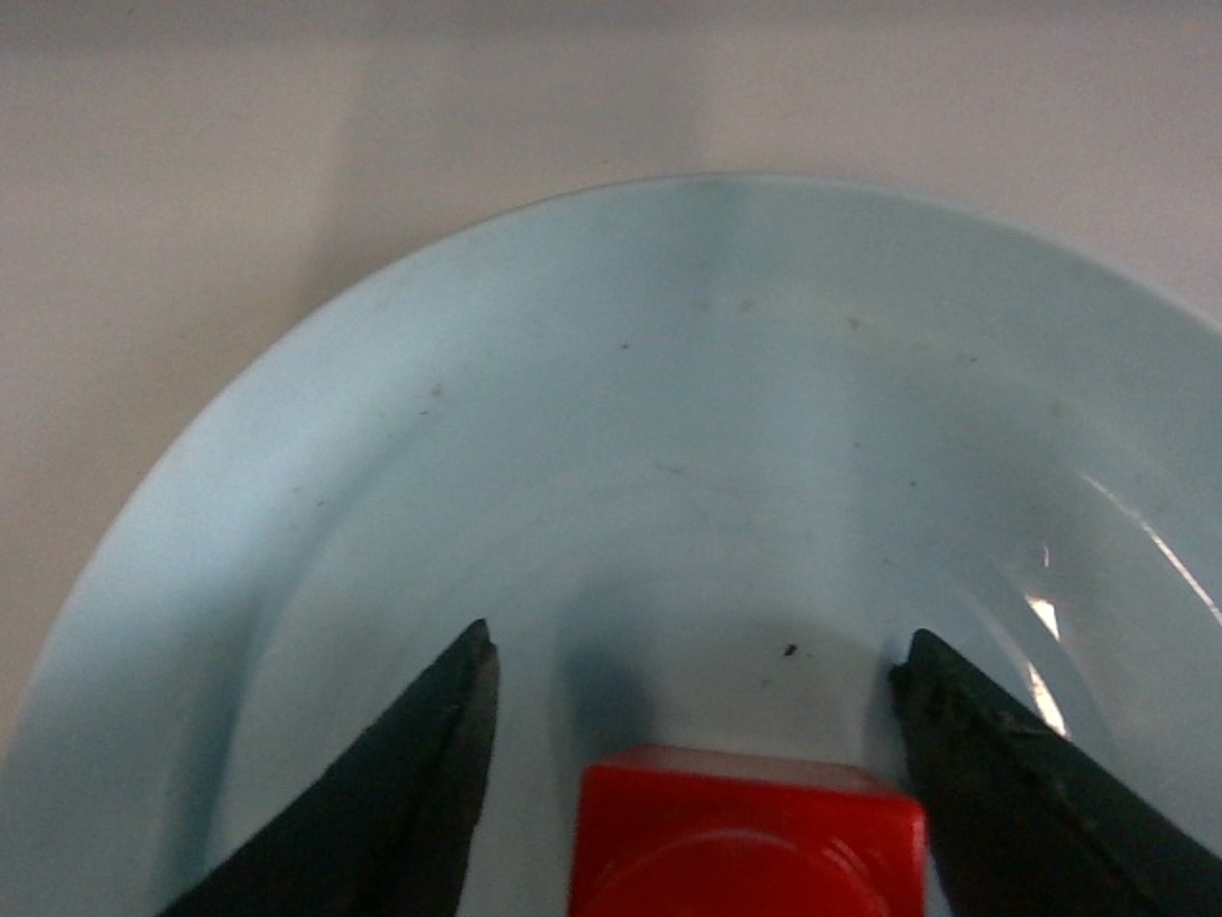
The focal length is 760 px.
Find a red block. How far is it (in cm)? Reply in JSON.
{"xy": [749, 841], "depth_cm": 7.4}
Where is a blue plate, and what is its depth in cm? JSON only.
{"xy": [573, 381], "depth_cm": 11.9}
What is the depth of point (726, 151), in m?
0.14
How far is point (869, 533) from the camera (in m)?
0.11
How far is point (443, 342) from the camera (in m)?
0.11
